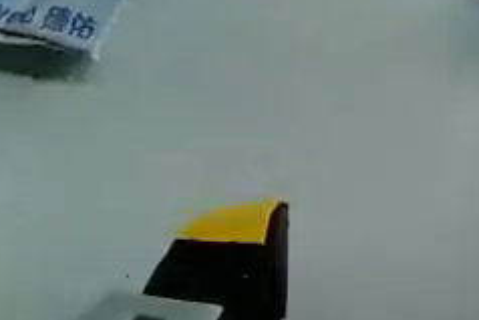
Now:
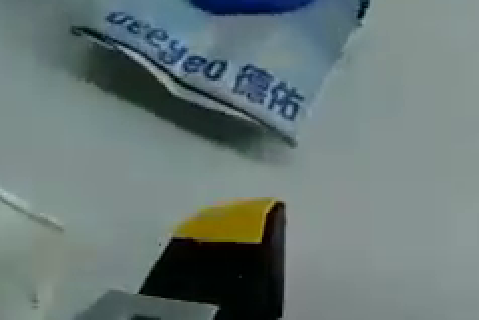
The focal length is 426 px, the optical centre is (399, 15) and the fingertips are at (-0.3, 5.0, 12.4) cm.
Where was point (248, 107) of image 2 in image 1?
[52, 37]
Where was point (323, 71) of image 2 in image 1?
[114, 0]
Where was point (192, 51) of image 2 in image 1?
[13, 9]
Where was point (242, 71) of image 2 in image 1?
[49, 12]
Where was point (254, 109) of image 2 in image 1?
[56, 37]
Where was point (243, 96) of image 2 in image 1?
[48, 29]
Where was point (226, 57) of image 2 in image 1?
[36, 5]
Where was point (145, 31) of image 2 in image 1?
out of view
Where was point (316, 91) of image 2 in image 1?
[109, 15]
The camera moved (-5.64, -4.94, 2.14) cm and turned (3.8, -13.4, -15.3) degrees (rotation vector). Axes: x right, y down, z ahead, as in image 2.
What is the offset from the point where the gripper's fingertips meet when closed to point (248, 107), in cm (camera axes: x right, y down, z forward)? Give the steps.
In image 1: (52, 37)
Lens distortion: too large to triangulate
Depth ≈ 14.9 cm
Right of the camera ≈ -5.6 cm
Down from the camera ≈ 3.4 cm
Offset = (right, down, depth) − fingertips = (-5.6, 3.4, 14.9) − (-0.3, 5.0, 12.4) = (-5.3, -1.6, 2.5) cm
Would closing now pinch that exact spot? no
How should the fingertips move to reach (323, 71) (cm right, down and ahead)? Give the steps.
In image 1: (114, 0)
Lens distortion: too large to triangulate
Depth ≈ 18.1 cm
Right of the camera = (x − centre x) × depth ÷ focal length = (323 − 399) × 18.1 ÷ 426 = -3.2 cm
Down from the camera = (y − centre y) × depth ÷ focal length = (71 − 15) × 18.1 ÷ 426 = 2.4 cm
Offset = (right, down, depth) − fingertips = (-3.2, 2.4, 18.1) − (-0.3, 5.0, 12.4) = (-2.9, -2.6, 5.7) cm
Would closing now pinch that exact spot? no
